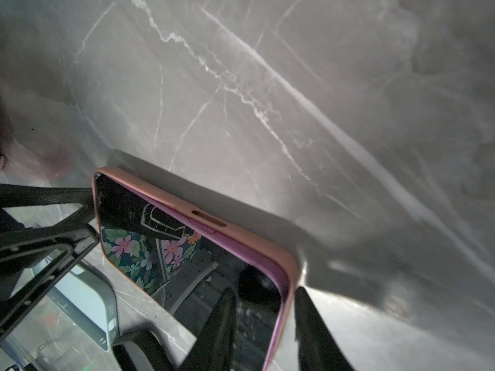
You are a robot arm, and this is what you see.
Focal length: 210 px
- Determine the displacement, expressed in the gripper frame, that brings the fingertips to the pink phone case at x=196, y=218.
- left by 3.3 centimeters / up by 2.1 centimeters / forward by 2.8 centimeters
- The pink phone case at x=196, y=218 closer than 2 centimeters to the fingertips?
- no
